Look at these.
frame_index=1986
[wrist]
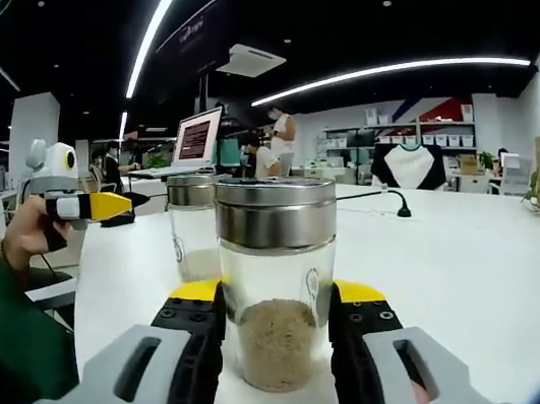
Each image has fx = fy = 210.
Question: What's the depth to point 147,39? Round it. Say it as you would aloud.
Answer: one hundred seventy centimetres

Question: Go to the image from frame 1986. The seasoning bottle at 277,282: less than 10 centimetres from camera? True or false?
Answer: true

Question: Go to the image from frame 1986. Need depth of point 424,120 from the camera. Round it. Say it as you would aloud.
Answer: three hundred sixty-two centimetres

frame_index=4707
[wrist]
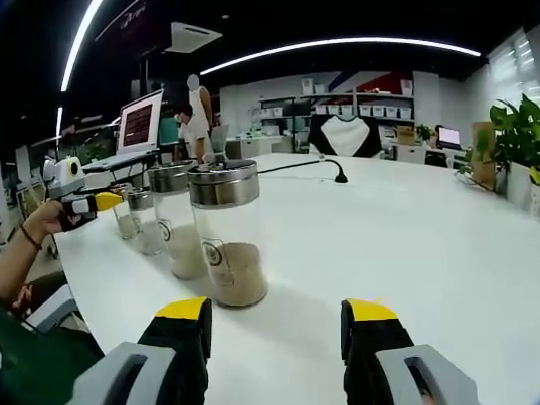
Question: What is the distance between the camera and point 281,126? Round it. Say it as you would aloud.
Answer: five hundred thirty-one centimetres

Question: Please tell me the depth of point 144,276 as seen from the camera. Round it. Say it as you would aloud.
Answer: twenty-one centimetres

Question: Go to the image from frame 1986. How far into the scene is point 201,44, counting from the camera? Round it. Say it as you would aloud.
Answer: sixty-five centimetres

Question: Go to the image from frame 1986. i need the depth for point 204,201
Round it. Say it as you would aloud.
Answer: sixteen centimetres

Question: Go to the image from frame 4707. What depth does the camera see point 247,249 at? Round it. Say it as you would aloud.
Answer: fifteen centimetres

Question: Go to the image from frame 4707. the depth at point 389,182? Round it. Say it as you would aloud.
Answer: fifty-five centimetres

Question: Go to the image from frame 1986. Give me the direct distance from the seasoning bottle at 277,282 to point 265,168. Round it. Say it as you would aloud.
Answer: two hundred thirty-one centimetres

